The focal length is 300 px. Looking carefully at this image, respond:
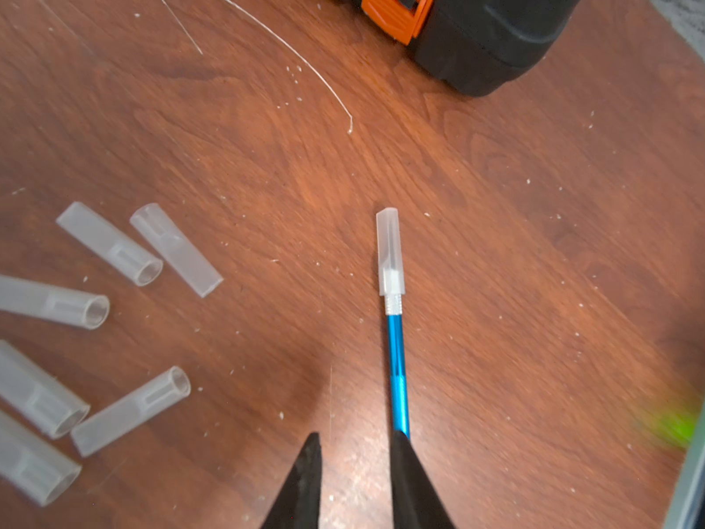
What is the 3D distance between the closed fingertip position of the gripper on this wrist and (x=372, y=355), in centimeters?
5.7

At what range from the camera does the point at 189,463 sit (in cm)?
12.5

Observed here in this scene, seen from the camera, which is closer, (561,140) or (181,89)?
(181,89)

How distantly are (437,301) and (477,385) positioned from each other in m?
0.048

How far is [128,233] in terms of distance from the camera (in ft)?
0.444

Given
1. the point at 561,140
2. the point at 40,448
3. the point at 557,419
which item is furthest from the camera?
the point at 561,140

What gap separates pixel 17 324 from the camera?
0.122 meters

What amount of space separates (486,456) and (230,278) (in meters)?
0.157

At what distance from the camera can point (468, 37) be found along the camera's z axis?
14.4 centimetres

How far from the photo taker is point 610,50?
9.09 inches

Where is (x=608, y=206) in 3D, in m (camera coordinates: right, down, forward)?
(0.177, -0.037, 0.203)

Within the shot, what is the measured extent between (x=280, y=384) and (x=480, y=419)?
0.107 meters

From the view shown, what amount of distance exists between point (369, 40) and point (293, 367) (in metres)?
0.180

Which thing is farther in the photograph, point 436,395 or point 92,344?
point 436,395

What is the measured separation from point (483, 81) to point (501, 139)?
42 millimetres

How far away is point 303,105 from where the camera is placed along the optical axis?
0.542ft

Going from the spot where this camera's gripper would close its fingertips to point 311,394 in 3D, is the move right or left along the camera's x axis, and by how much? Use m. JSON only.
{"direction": "left", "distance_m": 0.021}

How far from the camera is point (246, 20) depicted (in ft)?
0.546

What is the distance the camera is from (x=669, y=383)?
7.40 inches

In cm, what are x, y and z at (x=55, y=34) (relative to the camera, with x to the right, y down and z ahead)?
(-13.8, -10.1, 14.4)

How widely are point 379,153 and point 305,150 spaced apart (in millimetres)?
42

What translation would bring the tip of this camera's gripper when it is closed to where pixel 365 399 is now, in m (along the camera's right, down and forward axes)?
(0.004, 0.009, 0.051)

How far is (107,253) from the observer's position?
12.9 centimetres

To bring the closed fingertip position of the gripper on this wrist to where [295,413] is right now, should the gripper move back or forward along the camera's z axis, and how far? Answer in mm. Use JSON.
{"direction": "forward", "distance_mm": 43}

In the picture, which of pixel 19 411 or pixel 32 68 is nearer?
pixel 19 411

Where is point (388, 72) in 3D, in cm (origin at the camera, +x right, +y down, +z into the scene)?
(2.2, -10.8, 18.1)

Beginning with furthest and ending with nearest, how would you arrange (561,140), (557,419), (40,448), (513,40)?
1. (561,140)
2. (557,419)
3. (513,40)
4. (40,448)
